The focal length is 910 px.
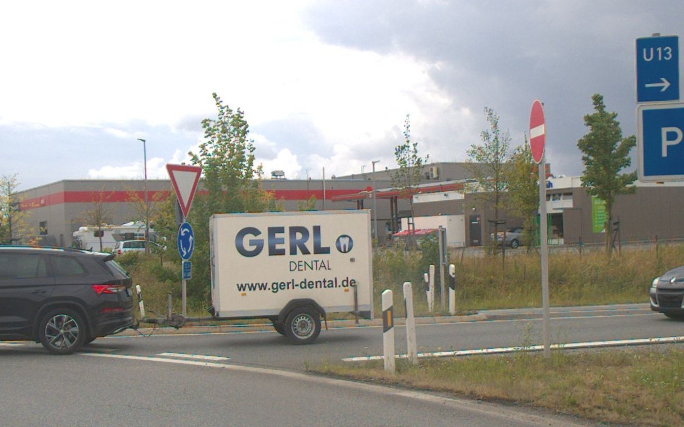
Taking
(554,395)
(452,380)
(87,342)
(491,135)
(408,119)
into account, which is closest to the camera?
(554,395)

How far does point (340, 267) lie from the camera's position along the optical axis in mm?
15023

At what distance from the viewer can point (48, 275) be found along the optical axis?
14.1 meters

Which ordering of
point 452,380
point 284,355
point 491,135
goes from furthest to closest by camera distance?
point 491,135 > point 284,355 > point 452,380

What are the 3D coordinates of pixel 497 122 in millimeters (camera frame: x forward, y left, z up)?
(36092, -6116, 3381)

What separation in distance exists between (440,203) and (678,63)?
7052cm

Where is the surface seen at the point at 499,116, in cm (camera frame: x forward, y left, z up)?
(3603, -616, 360)

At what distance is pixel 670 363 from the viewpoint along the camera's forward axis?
1091 cm

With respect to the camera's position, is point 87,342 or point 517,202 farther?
point 517,202

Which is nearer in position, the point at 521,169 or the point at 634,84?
the point at 634,84

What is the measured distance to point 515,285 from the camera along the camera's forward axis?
3031 cm

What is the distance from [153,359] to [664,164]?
7.46 m

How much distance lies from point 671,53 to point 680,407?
3.34 metres

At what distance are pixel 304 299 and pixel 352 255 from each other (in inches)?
41.3

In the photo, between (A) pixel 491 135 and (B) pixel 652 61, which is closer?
(B) pixel 652 61

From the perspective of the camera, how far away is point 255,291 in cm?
1482

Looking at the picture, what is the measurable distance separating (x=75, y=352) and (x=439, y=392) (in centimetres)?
689

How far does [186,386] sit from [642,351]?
5843 millimetres

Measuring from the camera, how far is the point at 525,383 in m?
9.47

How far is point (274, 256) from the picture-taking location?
14815 millimetres

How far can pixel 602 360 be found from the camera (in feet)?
36.1

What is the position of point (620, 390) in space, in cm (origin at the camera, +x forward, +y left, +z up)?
(919, -278, -170)

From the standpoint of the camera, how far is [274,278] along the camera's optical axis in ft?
48.6
